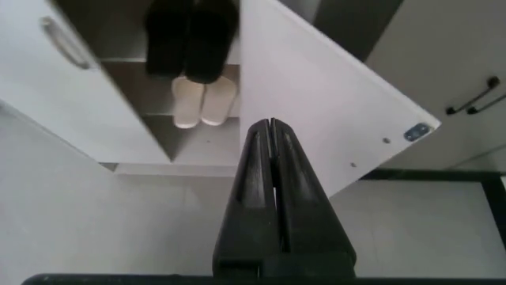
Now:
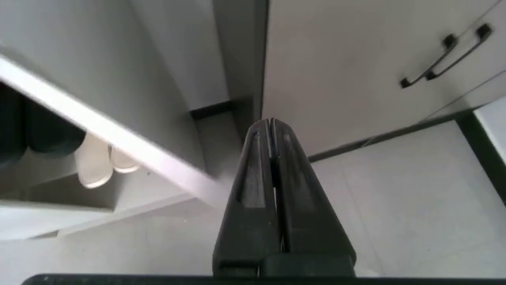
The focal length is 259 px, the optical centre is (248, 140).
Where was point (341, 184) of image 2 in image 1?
[362, 208]
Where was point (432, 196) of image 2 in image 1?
[445, 246]
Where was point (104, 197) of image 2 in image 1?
[170, 148]
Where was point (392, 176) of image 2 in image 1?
[410, 216]
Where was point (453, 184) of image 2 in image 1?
[468, 241]
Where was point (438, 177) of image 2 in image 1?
[454, 231]
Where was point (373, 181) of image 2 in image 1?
[392, 214]
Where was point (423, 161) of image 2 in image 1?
[443, 211]
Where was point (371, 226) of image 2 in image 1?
[381, 253]
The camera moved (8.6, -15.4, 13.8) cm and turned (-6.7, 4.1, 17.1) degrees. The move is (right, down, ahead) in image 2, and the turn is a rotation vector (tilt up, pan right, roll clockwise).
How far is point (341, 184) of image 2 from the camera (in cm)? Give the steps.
Same point in image 1: (362, 208)
Lens distortion: small
Corrected for the turn = (362, 208) rotated by (6.7, -4.1, -17.1) degrees = (349, 143)
Shift in y = 143 − 184 = -41 px
Pixels from centre = 143 − 140 = 3 px
Depth = (focal length × move down − pixels from centre × move ahead) ÷ shift = (259 × (-15.4) − 3 × 13.8) ÷ (-41) = (-3988.6 − 41.4) ÷ (-41) = -4030 ÷ (-41) = 98.3 cm
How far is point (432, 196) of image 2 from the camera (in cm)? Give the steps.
Same point in image 1: (445, 246)
Lens distortion: small
Corrected for the turn = (445, 246) rotated by (6.7, -4.1, -17.1) degrees = (429, 154)
Shift in y = 154 − 196 = -42 px
Pixels from centre = 154 − 140 = 14 px
Depth = (focal length × move down − pixels from centre × move ahead) ÷ shift = (259 × (-15.4) − 14 × 13.8) ÷ (-42) = (-3988.6 − 193.2) ÷ (-42) = -4181.8 ÷ (-42) = 99.6 cm
